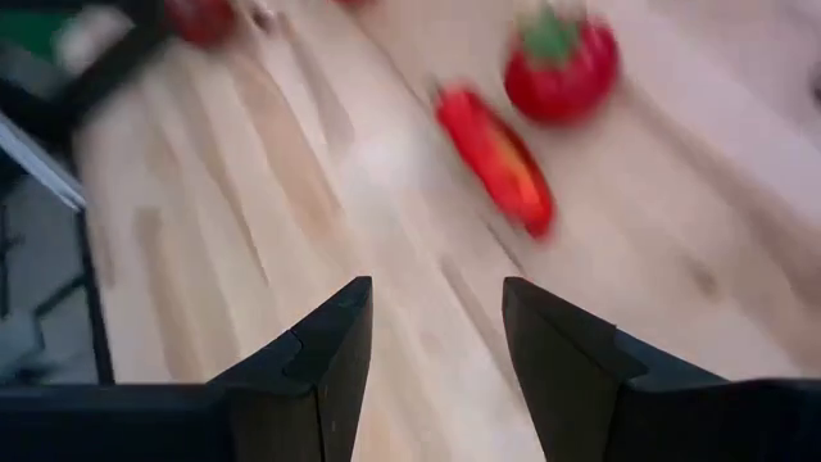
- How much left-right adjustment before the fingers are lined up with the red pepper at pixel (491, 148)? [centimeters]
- right: 4.3 centimeters
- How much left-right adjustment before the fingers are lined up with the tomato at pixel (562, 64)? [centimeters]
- right: 7.5 centimeters
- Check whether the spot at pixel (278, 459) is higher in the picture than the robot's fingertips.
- no
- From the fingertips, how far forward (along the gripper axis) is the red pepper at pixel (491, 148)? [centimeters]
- about 17.2 centimeters
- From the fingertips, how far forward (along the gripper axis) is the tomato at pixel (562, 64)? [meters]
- about 0.152 meters
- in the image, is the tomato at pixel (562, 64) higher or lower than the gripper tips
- higher
